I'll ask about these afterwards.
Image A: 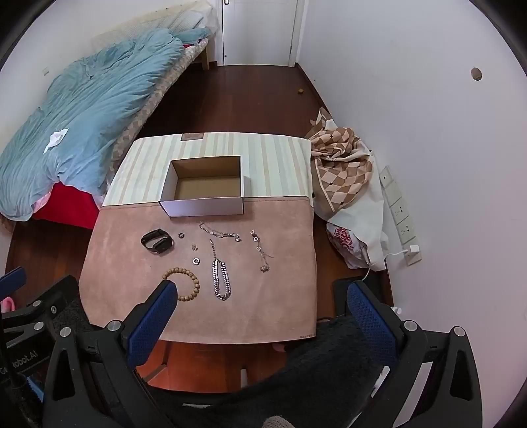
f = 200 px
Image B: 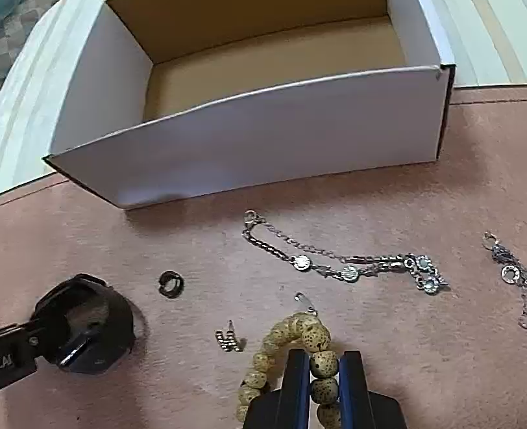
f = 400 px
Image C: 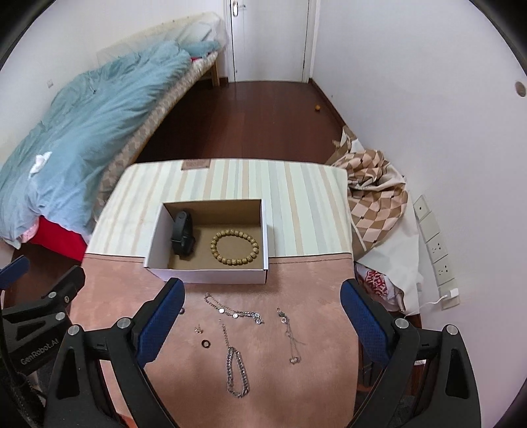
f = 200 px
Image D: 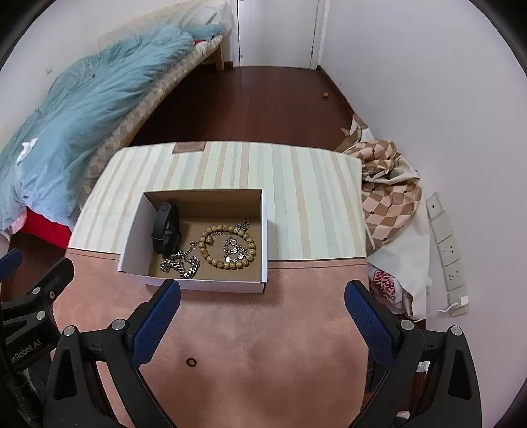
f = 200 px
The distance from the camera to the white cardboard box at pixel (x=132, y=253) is 8.8 in.
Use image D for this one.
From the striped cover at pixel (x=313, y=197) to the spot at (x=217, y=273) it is 7.7 in.
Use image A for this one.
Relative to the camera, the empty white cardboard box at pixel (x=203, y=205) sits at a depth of 16.2 in.
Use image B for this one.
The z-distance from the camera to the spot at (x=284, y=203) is 7.8 in.
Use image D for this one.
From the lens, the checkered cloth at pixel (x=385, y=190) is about 25.3 in away.
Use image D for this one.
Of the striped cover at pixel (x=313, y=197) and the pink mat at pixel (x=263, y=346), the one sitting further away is the striped cover.
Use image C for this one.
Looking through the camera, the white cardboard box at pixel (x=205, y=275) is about 10.8 in away.
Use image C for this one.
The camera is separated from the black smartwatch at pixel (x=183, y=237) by 12.3 in.
